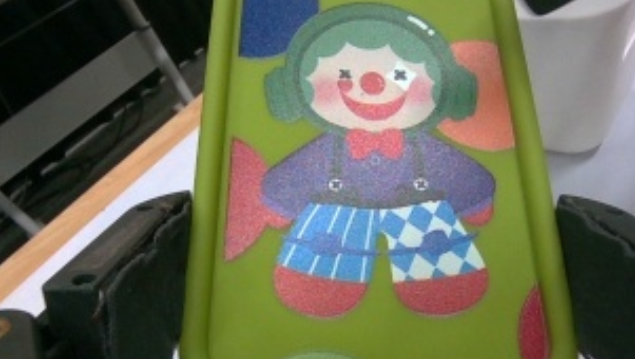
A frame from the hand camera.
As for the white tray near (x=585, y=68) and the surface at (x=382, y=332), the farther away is the white tray near (x=585, y=68).
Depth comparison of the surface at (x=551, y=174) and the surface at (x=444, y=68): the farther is the surface at (x=551, y=174).
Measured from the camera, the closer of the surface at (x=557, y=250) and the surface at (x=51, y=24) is the surface at (x=557, y=250).
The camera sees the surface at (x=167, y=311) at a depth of 76 mm.
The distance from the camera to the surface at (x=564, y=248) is 85 mm.
